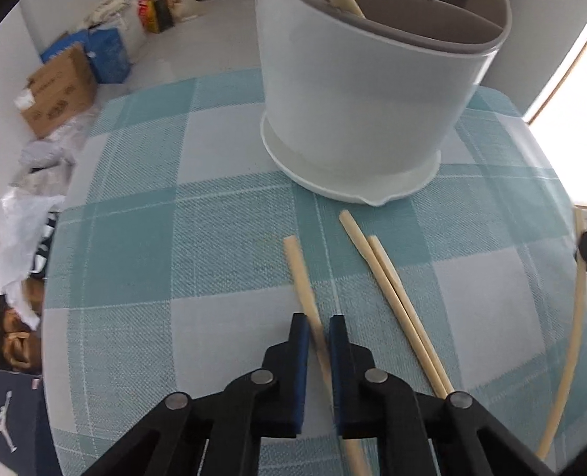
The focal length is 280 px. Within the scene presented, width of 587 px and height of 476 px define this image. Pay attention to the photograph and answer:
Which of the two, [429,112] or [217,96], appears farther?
[217,96]

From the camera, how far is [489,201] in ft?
0.542

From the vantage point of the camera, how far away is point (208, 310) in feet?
0.425

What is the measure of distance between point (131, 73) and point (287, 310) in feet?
4.602

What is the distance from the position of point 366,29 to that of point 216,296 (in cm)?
13.0

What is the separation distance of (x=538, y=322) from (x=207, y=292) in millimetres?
210

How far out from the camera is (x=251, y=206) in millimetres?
157

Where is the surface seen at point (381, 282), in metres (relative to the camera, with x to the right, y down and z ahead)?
(0.045, 0.023, 0.135)

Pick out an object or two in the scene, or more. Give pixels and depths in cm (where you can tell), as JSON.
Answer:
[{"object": "teal checked tablecloth", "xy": [147, 229], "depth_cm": 14.8}, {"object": "white utensil holder", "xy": [362, 100], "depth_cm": 9.1}, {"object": "cardboard box", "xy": [57, 95]}, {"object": "pale chopstick", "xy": [299, 274], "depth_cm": 13.9}]

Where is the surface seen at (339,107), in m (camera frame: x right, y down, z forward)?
(0.017, -0.051, 0.098)

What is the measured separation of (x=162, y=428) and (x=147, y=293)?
0.090 m

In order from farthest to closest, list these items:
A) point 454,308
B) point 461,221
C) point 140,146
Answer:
point 140,146 → point 461,221 → point 454,308

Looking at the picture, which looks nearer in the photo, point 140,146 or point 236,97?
point 140,146

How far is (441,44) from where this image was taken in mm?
64

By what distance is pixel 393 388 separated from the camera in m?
0.069

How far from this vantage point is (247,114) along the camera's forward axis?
0.193m

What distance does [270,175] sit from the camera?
0.548ft

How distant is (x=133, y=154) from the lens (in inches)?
6.89
